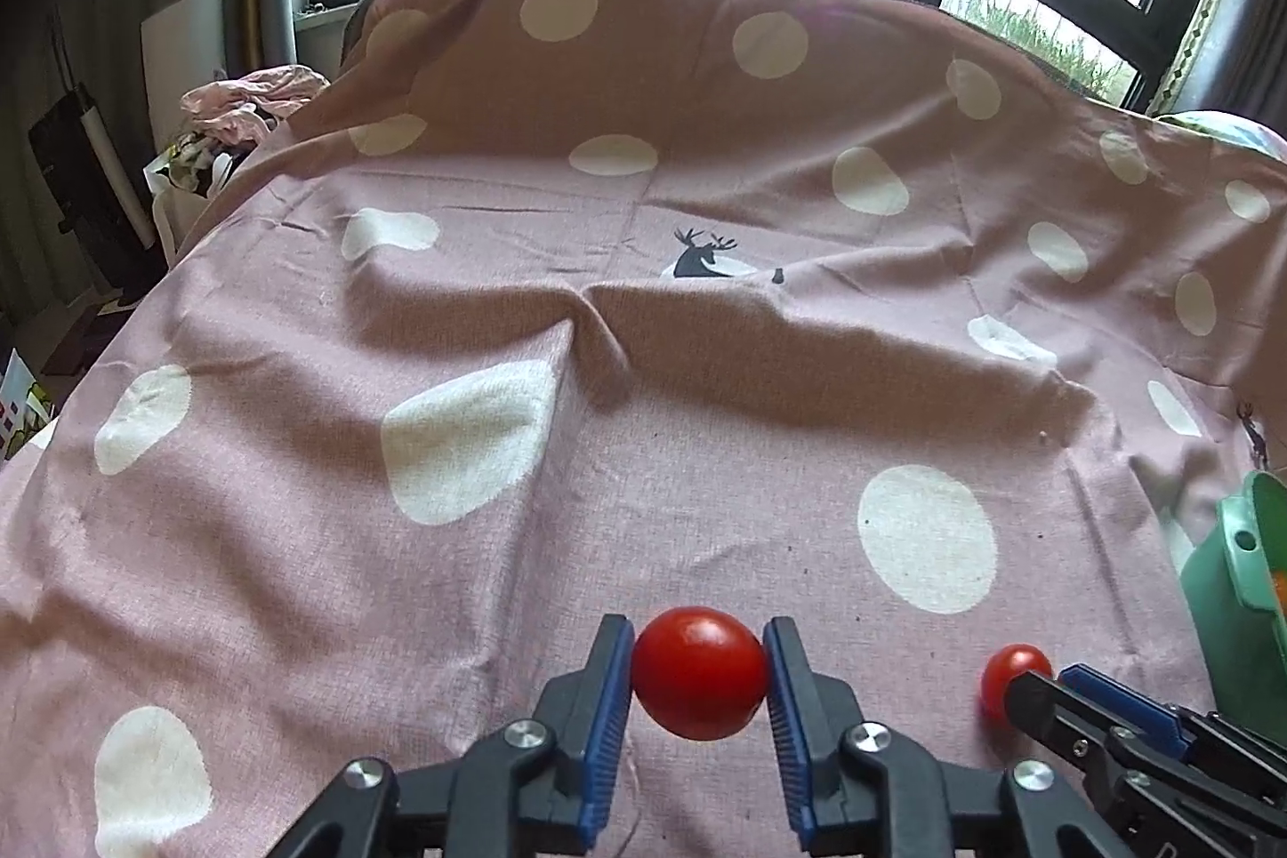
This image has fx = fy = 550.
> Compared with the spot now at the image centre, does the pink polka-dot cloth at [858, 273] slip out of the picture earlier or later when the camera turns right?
later
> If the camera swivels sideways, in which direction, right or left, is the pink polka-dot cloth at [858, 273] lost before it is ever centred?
left
